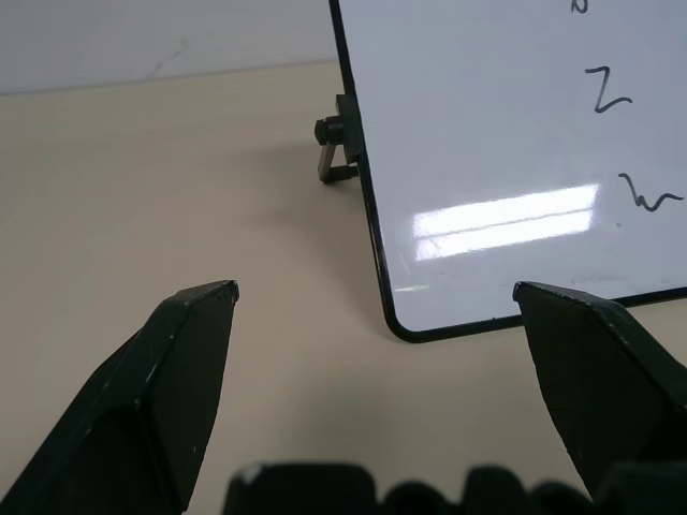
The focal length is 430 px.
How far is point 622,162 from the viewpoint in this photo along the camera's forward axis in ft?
0.681

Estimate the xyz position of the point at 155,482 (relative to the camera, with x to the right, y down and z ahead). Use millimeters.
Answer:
(-29, 35, 65)

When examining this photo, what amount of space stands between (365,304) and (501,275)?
67 millimetres

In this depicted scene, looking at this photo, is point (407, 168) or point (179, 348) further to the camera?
point (407, 168)

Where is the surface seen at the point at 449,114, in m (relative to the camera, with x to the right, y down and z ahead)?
(0.051, -0.071, 0.204)

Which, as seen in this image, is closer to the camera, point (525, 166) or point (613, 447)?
point (613, 447)

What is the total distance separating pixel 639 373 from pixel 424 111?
16.6cm

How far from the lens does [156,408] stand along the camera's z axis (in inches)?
2.39

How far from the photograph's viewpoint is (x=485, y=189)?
203 mm

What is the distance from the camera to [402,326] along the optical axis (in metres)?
0.196

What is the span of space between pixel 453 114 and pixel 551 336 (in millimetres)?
146

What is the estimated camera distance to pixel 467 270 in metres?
0.199

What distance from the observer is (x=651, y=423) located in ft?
0.200

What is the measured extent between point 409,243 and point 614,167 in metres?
0.110

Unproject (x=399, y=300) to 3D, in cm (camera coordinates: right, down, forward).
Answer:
(2.6, 1.9, 19.7)

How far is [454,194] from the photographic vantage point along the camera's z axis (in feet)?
0.664

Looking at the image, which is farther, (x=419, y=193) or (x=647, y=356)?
(x=419, y=193)

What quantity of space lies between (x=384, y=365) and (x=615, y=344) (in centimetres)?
12.3

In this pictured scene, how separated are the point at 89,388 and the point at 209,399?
0.95 inches

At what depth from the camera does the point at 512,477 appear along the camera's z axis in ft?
0.181

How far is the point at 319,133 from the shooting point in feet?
0.735
